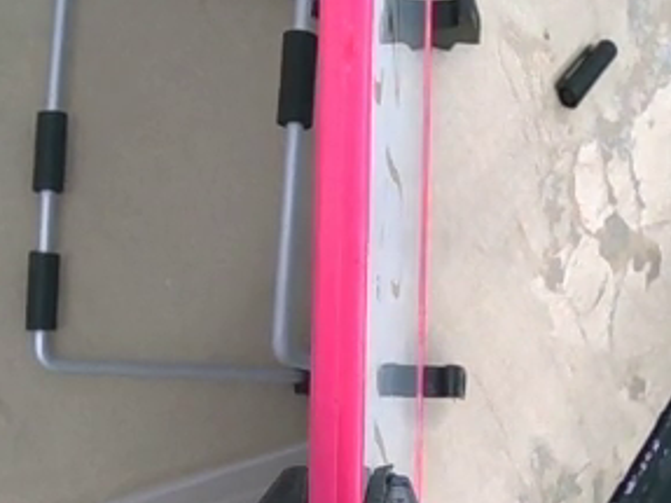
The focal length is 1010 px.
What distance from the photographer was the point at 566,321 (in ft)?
1.56

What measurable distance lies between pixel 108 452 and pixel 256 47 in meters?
0.16

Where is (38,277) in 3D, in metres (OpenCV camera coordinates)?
(-0.099, 0.009, 0.343)

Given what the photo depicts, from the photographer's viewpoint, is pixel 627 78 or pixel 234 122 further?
pixel 627 78

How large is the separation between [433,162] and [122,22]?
0.14 m

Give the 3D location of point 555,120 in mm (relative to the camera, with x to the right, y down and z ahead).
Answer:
(105, -62, 479)

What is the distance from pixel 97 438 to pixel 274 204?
111 mm

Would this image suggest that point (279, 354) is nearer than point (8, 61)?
No

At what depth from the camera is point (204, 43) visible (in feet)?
1.26

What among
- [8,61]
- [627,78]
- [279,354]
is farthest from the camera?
[627,78]

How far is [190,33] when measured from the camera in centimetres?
38.1

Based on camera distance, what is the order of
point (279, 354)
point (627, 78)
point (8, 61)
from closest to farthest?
1. point (8, 61)
2. point (279, 354)
3. point (627, 78)

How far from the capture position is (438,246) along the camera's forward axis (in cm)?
43.8

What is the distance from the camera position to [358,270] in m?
0.11

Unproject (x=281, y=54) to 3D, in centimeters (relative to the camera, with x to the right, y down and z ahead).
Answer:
(-1.9, -7.2, 37.8)

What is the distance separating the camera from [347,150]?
0.364 ft

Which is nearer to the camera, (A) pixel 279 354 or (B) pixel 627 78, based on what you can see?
(A) pixel 279 354

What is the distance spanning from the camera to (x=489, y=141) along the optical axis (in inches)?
17.98

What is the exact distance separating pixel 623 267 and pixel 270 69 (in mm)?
213

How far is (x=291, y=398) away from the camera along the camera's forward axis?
392 millimetres

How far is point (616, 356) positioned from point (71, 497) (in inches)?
10.87

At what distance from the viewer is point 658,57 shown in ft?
1.71

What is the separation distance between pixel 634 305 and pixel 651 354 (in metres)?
0.03
